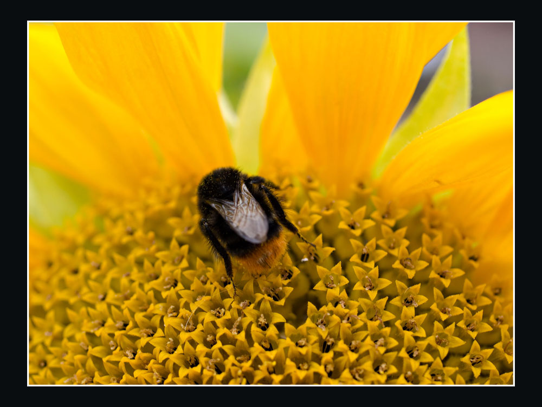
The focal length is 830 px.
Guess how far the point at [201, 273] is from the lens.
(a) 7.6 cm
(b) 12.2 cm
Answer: (b)
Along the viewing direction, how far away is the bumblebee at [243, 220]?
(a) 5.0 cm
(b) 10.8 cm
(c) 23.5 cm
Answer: (b)
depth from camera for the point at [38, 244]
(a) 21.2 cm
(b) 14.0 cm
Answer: (b)
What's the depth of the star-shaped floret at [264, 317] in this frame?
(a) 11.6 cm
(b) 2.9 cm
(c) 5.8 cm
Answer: (a)
